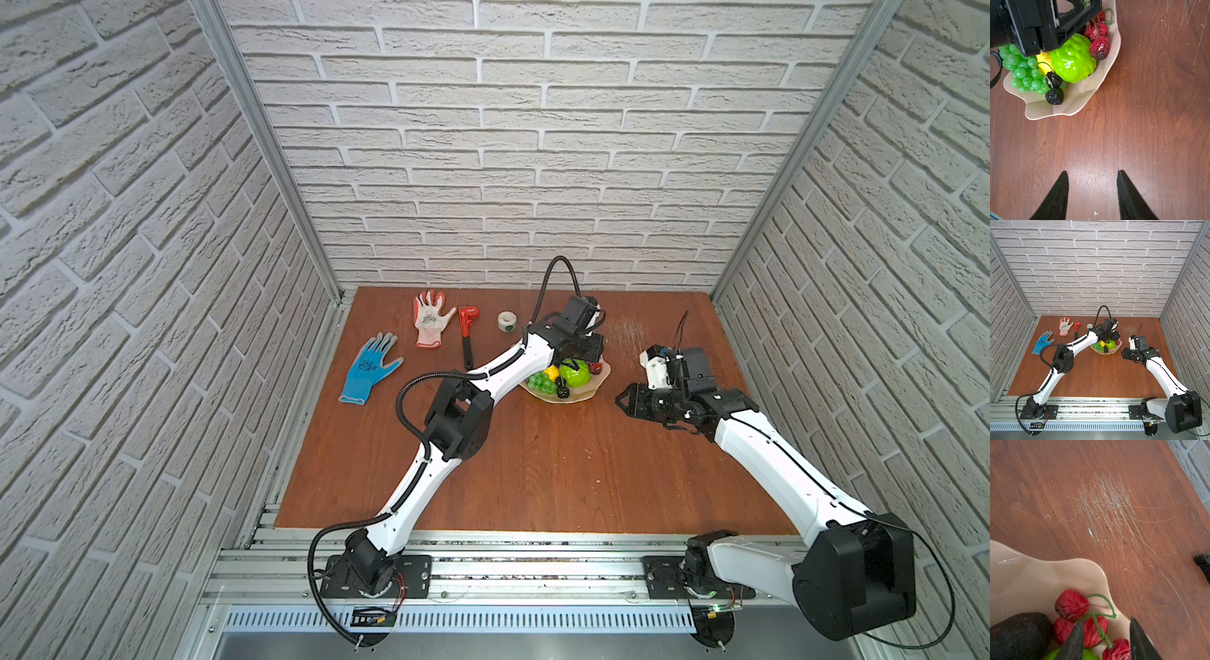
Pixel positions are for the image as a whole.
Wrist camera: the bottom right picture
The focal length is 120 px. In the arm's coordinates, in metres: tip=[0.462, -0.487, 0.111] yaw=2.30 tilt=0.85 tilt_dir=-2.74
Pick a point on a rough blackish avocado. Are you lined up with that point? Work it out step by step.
Rough blackish avocado: pixel (1010, 636)
Where the gripper would land if it went straight down: (1092, 616)
Error right in the picture ≈ -0.070 m
Error up in the picture ≈ -0.008 m
Picture right, in the arm's axes = (cos(yaw), sin(yaw)) = (cos(2.30), sin(2.30)) = (-0.666, 0.746)
Picture up, in the arm's axes = (-sin(yaw), cos(yaw)) = (-0.746, -0.666)
Move = error right × picture right + error up × picture up = -0.070 × (-0.666, 0.746) + (-0.008) × (-0.746, -0.666) = (0.053, -0.047) m
Goal = tip + move = (0.462, -0.487) + (0.053, -0.047) = (0.515, -0.534) m
Length of the move = √(0.053² + (-0.047)²) = 0.071 m
Lined up (within 0.02 m)? 0.071 ≥ 0.02, so no
